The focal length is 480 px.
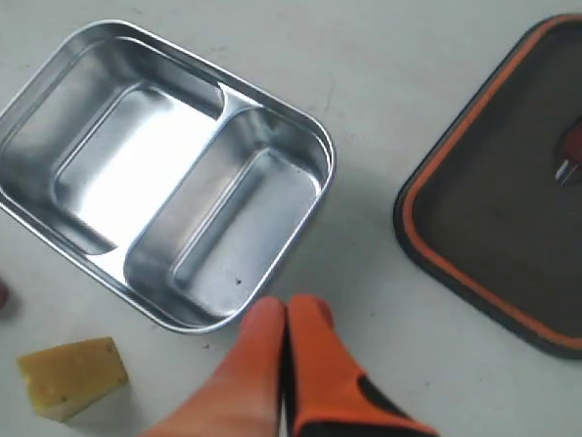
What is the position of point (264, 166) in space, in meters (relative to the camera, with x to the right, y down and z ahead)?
(-0.019, -0.037, 0.346)

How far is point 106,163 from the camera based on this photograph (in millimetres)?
368

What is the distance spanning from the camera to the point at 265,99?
29.7cm

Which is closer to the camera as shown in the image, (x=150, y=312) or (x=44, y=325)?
(x=150, y=312)

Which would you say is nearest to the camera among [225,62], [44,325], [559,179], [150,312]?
[150,312]

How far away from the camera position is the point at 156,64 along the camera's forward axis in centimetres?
35.1

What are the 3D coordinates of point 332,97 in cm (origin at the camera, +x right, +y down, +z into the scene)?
(3.0, -9.0, 35.5)

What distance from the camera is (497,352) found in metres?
0.28

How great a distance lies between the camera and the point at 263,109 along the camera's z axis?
30.5 cm

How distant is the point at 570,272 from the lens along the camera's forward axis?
28.9cm

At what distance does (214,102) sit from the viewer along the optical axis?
13.55 inches

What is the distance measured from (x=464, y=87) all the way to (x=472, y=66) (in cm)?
1.8

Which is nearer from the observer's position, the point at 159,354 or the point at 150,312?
the point at 150,312

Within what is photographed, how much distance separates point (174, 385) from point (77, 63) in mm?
234

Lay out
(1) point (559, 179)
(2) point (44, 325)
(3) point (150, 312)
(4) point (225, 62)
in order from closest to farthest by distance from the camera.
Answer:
(3) point (150, 312) < (1) point (559, 179) < (2) point (44, 325) < (4) point (225, 62)

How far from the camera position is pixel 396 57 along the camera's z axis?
35.7 centimetres

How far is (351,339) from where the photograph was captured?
0.985 feet

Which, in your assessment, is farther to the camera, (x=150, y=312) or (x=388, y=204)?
(x=388, y=204)

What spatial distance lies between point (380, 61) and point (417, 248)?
0.490 feet

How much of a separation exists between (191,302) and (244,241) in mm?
53

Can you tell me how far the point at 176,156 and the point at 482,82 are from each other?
0.23 meters

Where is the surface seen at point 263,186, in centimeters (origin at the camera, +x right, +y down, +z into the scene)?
(-1.9, -2.3, 34.2)

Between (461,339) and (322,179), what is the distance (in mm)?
133
